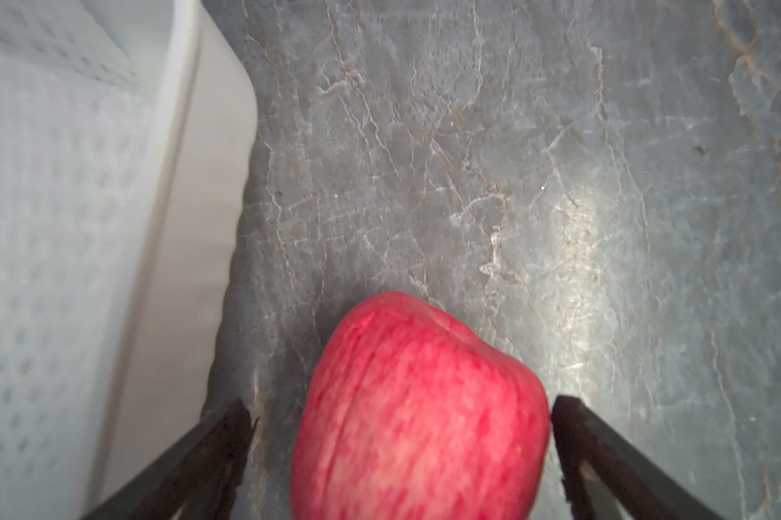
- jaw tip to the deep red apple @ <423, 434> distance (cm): 3
